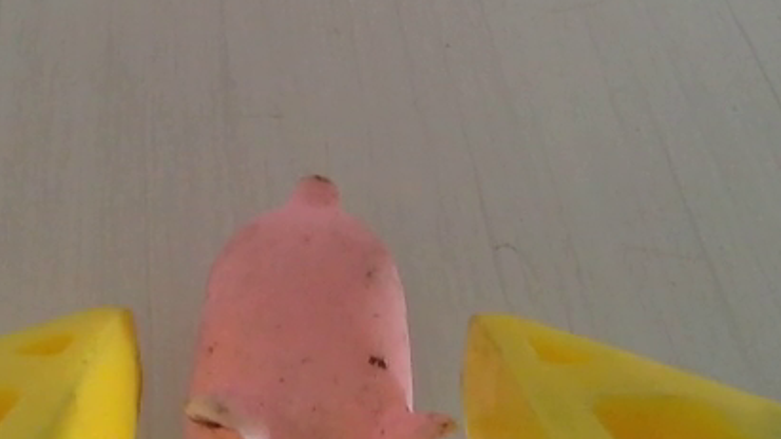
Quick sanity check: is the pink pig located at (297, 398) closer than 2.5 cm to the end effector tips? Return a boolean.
true

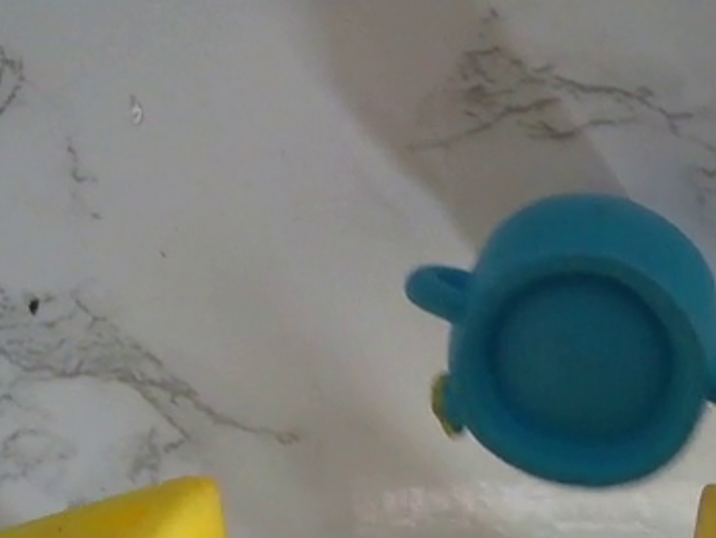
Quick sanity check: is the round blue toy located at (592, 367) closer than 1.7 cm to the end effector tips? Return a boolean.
false

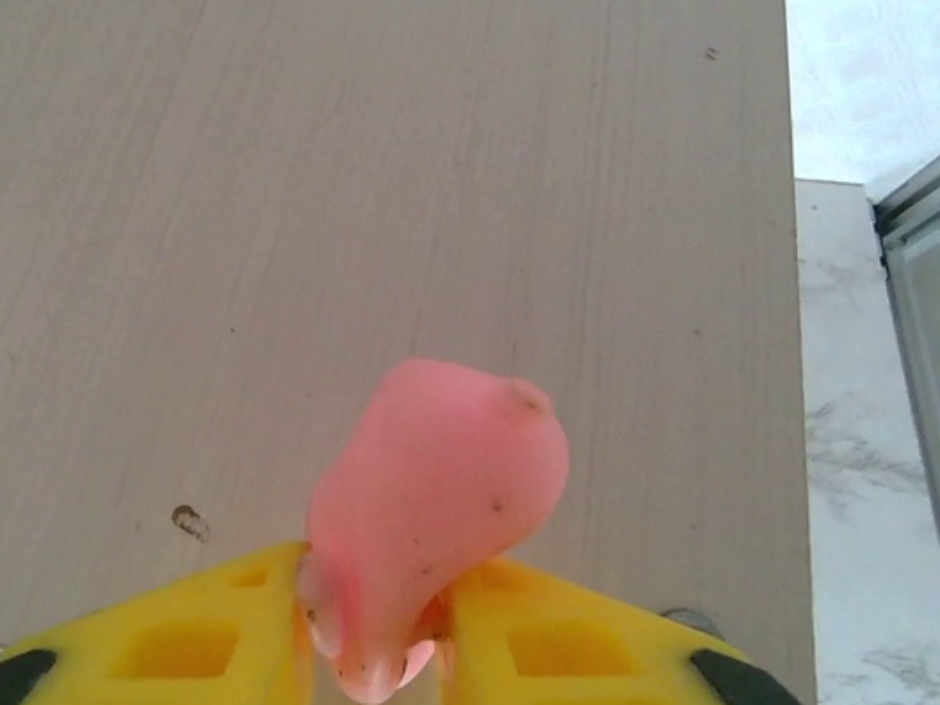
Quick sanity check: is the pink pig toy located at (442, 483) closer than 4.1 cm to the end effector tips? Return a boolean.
true

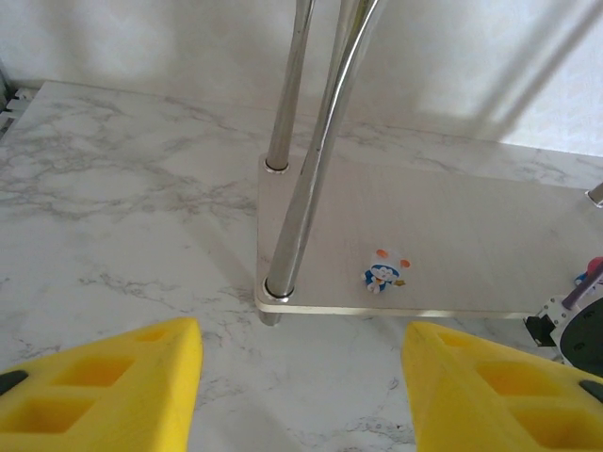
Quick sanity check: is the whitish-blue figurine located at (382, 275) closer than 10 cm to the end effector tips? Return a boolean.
false

